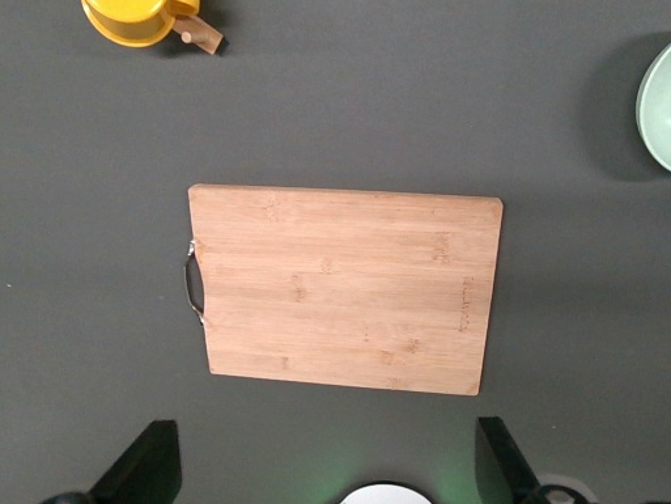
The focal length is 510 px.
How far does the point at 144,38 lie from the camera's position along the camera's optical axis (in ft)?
1.50

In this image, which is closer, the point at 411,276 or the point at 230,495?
the point at 411,276

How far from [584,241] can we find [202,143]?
0.41 meters

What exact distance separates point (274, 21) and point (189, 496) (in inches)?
25.47

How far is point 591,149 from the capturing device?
0.48 m

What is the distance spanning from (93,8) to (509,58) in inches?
14.04

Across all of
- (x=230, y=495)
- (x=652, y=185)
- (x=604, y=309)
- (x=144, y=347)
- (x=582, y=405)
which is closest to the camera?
(x=652, y=185)

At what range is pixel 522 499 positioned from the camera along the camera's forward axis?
110 millimetres

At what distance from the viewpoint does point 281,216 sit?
0.55m

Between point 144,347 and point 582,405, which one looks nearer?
point 582,405

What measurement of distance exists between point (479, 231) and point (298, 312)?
0.731ft

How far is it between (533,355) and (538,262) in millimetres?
116

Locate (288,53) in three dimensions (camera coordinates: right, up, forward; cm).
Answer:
(-4.5, 19.3, 49.7)

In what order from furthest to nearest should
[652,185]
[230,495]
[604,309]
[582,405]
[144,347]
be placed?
[230,495] → [144,347] → [582,405] → [604,309] → [652,185]

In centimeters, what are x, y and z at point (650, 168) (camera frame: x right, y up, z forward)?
(31.0, 8.2, 48.1)

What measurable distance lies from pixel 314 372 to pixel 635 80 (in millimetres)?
460

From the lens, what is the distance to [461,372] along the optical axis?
585 mm

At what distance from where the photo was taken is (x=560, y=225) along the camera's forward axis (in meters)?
0.51

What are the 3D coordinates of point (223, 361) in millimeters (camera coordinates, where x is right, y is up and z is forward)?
(-138, -136, 632)

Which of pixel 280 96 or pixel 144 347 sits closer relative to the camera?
pixel 280 96

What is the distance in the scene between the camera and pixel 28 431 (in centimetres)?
73.8

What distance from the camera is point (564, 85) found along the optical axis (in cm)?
46.8

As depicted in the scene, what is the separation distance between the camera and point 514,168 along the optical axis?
19.73 inches
